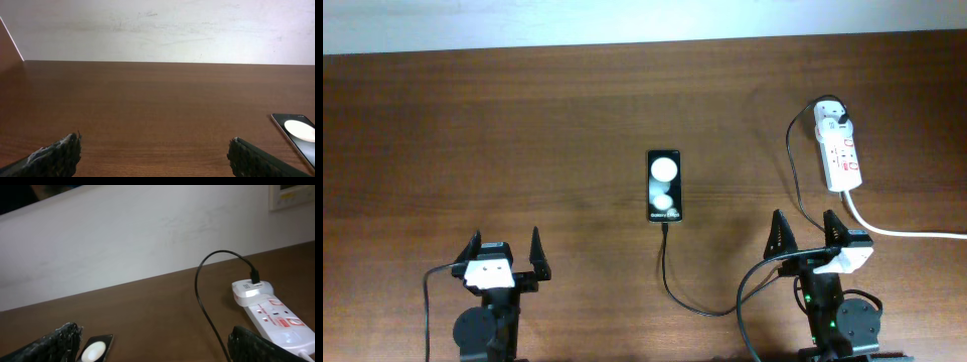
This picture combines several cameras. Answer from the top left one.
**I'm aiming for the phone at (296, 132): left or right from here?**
Right.

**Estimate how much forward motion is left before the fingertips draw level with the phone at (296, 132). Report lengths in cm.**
17.0 centimeters forward.

